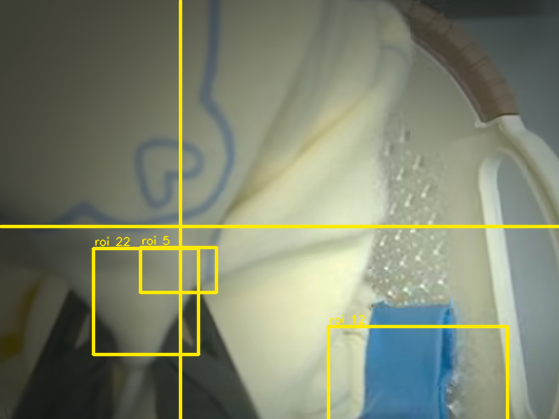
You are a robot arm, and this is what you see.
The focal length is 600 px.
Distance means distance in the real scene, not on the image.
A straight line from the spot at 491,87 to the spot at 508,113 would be 1.1 cm long.
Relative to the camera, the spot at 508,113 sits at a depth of 21.9 cm.
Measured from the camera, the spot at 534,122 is 39.2 cm away.
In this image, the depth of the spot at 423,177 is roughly 25.4 cm.
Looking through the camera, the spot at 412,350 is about 25.0 cm away.
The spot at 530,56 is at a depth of 40.1 cm.
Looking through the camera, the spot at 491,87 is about 22.2 cm away.
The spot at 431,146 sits 24.8 cm from the camera.
